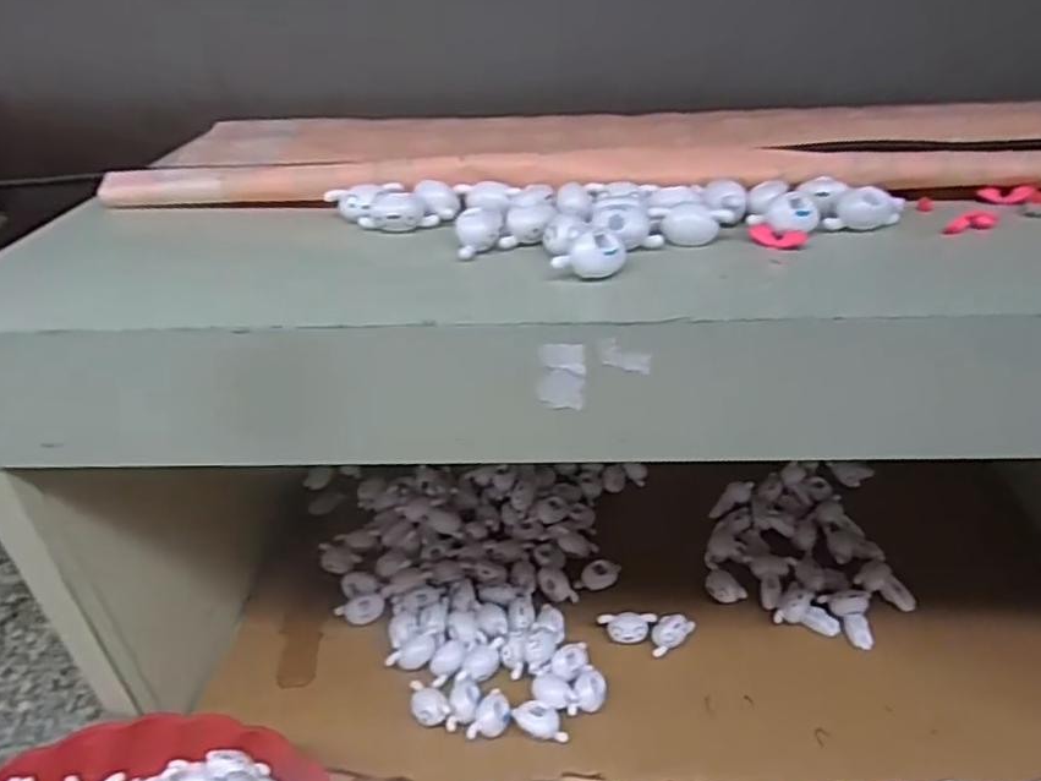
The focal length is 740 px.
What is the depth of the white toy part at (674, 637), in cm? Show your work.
Edges: (686, 617), (652, 656)
True span ≈ 3.2 cm
Span in the image = sqrt((686 - 652)^2 + (656 - 617)^2) = 52 px
Depth = focal length * true span / span in the image = 740 * 3.2 / 52 = 45.5 cm
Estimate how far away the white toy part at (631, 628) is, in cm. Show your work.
Edges: (596, 621), (657, 621)
True span ≈ 3.8 cm
Span in the image = 657 - 596 = 61 px
Depth = focal length * true span / span in the image = 740 * 3.8 / 61 = 46.1 cm
